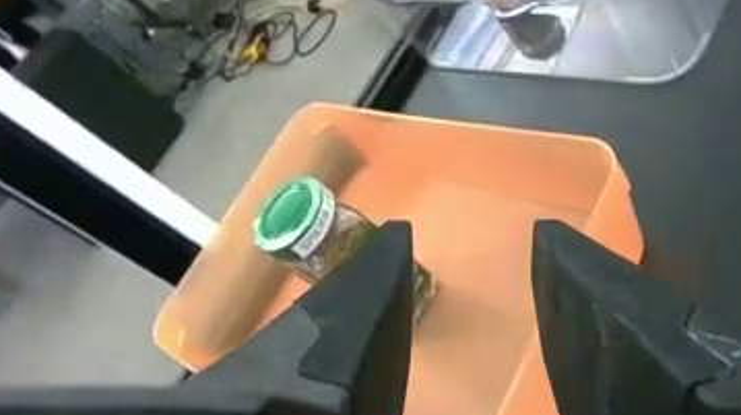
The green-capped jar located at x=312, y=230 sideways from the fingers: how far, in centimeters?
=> Something like 5.9 centimeters to the left.
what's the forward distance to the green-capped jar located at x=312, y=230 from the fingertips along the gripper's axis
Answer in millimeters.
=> Close to 193 millimeters.
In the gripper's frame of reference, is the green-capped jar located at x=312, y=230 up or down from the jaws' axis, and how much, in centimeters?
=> Shift 10.2 centimeters down.
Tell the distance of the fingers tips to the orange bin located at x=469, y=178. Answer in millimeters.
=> I'd put it at 310 millimeters.
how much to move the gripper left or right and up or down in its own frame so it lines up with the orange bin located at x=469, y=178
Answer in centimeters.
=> It's 2.4 centimeters to the right and 11.6 centimeters down.
